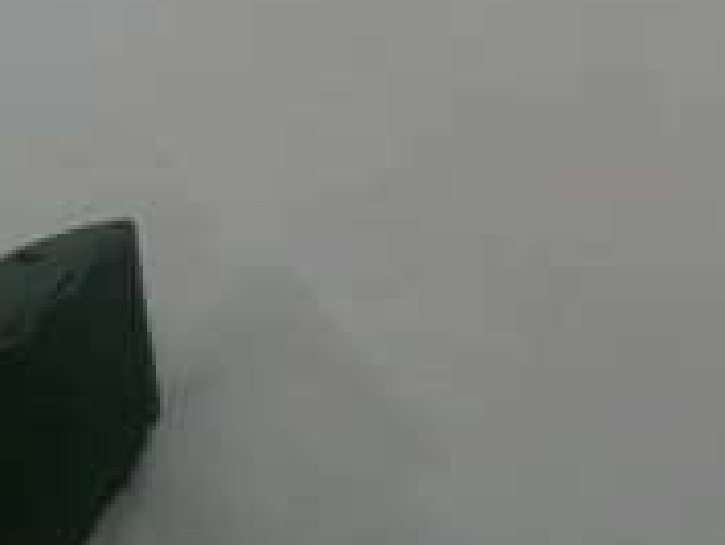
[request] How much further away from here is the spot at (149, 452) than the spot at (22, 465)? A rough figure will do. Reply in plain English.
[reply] The depth of the spot at (149, 452) exceeds that of the spot at (22, 465) by 3 cm.
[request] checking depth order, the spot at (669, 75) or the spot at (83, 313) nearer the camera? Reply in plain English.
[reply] Between the spot at (669, 75) and the spot at (83, 313), the one that comes first in depth is the spot at (83, 313).
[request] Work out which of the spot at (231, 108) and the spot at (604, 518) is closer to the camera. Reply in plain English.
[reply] In the depth comparison of the spot at (231, 108) and the spot at (604, 518), the closer one is the spot at (604, 518).
